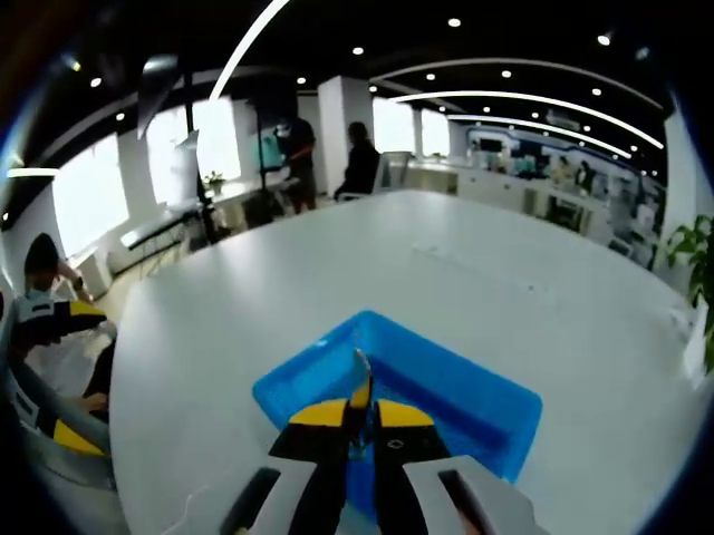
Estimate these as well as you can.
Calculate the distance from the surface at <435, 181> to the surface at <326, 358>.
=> The estimated distance from the surface at <326, 358> to the surface at <435, 181> is 357.7 cm.
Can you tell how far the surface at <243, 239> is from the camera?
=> The surface at <243, 239> lies at roughly 57.8 cm from the camera.
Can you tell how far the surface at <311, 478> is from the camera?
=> In camera coordinates, the surface at <311, 478> has a depth of 4.6 cm.
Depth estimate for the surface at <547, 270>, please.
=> The estimated depth of the surface at <547, 270> from the camera is 36.0 cm.
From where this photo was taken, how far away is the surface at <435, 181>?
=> Measured from the camera, the surface at <435, 181> is 317.2 cm away.
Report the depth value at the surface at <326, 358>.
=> Looking through the camera, the surface at <326, 358> is about 18.7 cm away.
